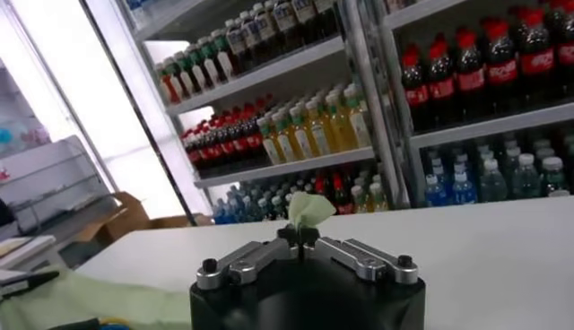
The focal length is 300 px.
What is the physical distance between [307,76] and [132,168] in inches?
83.06

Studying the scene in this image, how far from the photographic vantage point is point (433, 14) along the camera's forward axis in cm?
100.8

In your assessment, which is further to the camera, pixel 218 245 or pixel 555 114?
pixel 555 114

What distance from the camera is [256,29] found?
3.382 feet

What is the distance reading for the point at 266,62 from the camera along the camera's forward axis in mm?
1075

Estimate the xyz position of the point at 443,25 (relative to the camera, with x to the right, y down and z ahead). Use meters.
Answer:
(0.530, -0.494, 1.019)

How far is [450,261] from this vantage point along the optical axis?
33.1 cm

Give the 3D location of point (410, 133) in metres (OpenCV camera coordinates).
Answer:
(0.369, -0.109, 0.911)

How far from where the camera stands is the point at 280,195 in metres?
1.291

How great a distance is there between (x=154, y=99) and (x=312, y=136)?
166.3 centimetres

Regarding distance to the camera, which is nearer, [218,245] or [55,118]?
[218,245]

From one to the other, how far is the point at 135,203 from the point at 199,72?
1.995 meters

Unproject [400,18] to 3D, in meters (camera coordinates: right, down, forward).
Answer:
(0.298, -0.405, 0.797)

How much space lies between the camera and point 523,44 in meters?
0.730

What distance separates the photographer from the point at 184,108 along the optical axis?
4.213 feet

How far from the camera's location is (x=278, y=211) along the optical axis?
1.266 metres

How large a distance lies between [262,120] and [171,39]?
28.18 inches

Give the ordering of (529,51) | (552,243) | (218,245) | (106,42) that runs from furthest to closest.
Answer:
(106,42) > (529,51) > (218,245) > (552,243)

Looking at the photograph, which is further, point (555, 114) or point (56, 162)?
point (56, 162)

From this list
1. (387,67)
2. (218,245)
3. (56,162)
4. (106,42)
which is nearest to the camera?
(218,245)

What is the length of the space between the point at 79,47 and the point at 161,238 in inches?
95.35

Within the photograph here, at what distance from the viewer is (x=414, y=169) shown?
94.3 centimetres

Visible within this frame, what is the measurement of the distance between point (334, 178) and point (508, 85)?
603 mm
